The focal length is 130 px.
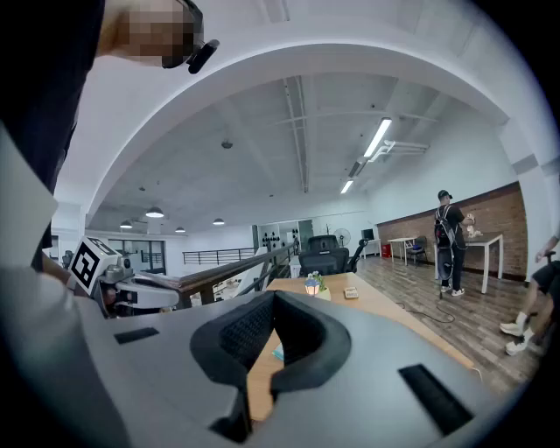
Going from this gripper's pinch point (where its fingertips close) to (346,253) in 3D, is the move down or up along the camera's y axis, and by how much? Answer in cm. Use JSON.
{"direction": "down", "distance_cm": 22.3}

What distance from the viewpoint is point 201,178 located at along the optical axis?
3728 mm

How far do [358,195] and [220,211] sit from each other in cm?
620.0

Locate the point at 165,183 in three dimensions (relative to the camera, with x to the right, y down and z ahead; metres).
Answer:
(-3.693, -1.415, 3.459)

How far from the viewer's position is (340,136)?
2595mm

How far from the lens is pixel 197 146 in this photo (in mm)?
2500

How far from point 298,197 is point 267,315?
5.713m

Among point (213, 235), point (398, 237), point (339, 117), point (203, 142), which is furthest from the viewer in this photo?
point (213, 235)

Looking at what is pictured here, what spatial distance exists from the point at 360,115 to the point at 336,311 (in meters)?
3.372

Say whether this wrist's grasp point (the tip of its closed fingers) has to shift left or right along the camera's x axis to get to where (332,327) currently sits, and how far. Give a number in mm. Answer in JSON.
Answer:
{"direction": "right", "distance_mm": 35}

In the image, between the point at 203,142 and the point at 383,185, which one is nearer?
the point at 203,142

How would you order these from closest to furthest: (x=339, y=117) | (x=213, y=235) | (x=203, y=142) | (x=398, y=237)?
(x=339, y=117) < (x=203, y=142) < (x=398, y=237) < (x=213, y=235)

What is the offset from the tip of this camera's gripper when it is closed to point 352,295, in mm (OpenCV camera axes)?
(450, 359, 564)

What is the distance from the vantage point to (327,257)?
1.264m

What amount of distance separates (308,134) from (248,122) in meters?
1.280

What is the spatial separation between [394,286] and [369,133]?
3438 millimetres

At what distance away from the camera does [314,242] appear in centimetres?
129.9

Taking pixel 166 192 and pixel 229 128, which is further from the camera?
pixel 166 192

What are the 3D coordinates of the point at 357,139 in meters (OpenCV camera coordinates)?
(1.981, -2.156, 2.634)

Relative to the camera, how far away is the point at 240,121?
83.15 inches

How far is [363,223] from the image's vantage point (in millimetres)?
5227

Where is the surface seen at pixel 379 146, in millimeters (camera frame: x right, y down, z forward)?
(2174, -1706, 2150)

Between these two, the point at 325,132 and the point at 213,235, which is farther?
the point at 213,235

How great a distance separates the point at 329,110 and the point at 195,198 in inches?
205.14

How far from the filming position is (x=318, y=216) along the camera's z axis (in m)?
5.443

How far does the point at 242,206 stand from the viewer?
18.132 feet

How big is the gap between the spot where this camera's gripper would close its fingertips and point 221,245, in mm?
5604
